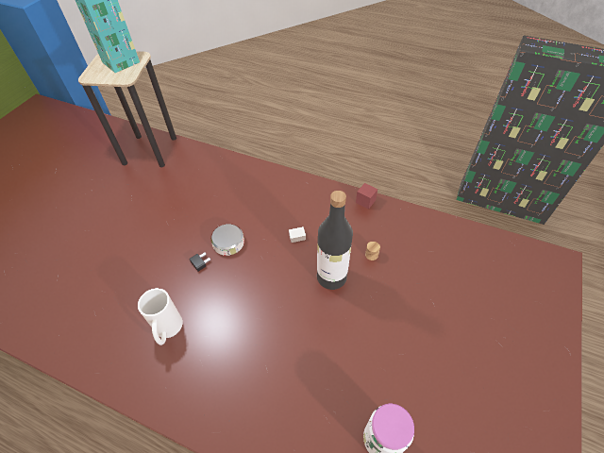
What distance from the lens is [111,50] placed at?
40.16 inches

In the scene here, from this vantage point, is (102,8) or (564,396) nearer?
(564,396)

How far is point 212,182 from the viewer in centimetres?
122.0

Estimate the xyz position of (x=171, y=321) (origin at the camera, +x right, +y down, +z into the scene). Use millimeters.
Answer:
(-288, 209, 877)

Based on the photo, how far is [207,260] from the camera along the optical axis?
1030 mm

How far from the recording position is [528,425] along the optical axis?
2.598 ft

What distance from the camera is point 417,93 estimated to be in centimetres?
255.6

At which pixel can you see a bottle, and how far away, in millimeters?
(334, 244), 838 millimeters

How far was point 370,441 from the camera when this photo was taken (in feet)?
2.337

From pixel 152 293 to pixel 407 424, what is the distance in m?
0.575

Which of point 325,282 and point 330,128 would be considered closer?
point 325,282

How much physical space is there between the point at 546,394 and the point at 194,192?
101.2 cm

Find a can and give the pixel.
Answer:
[227, 239]

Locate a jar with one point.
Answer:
(389, 429)

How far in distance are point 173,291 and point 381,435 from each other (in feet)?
1.926

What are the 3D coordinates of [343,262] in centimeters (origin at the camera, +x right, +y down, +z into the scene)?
(9.3, 8.2, 89.9)

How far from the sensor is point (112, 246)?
1.077m

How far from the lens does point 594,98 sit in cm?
139.8

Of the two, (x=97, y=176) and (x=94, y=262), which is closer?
(x=94, y=262)

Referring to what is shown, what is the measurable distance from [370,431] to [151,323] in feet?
1.622

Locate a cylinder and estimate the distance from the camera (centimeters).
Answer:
(372,250), 101.0 centimeters
